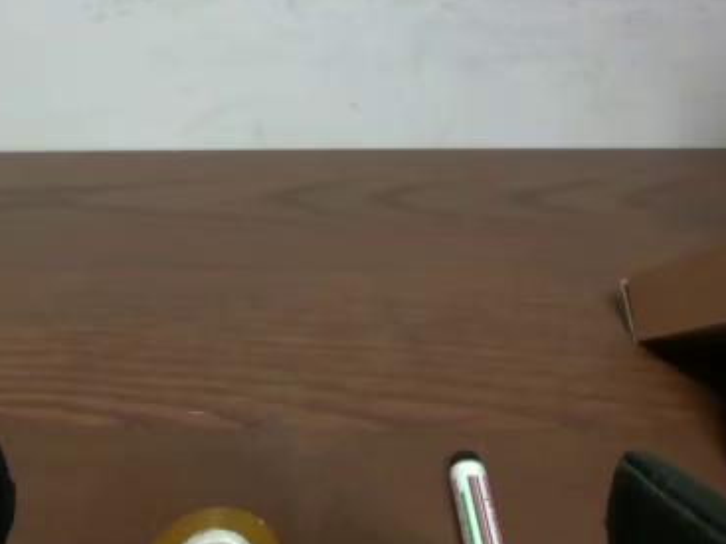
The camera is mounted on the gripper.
(1) how far between the point at 643,434 and the point at 6,121
Use centimetres. Roughly is fine. Number only.
Solution: 57
(2) Quick one: depth of the point at 643,434? Use centimetres. Roughly is fine. Number only.
Solution: 33
(3) What's the camera's distance to the point at 97,188? Use centimetres. Roughly is fine. Number only.
Solution: 53
(4) How far back from the lens is the point at 179,319? Use centimetres. Roughly is fine. Number only.
Solution: 39
